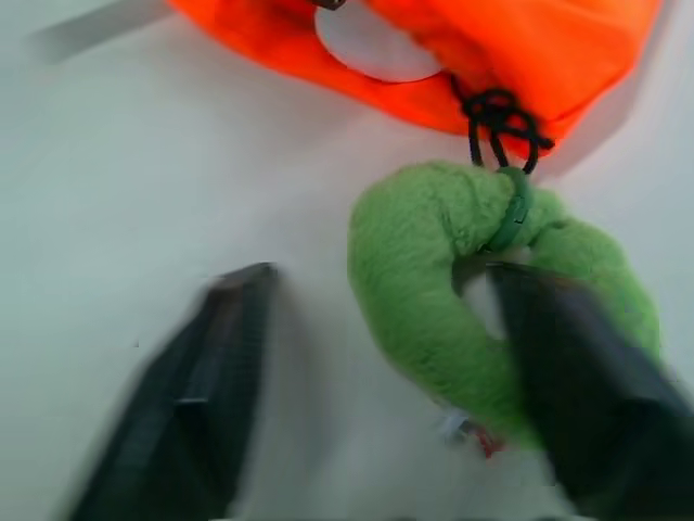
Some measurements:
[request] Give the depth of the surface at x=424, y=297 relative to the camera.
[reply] Estimated at 8.7 cm.
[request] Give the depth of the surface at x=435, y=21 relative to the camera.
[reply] Estimated at 10.7 cm.
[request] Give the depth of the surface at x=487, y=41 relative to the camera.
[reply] Estimated at 10.4 cm.
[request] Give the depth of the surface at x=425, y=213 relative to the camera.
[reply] Estimated at 9.2 cm.
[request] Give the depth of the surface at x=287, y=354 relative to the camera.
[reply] Estimated at 9.7 cm.
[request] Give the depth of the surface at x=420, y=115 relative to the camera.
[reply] Estimated at 12.8 cm.
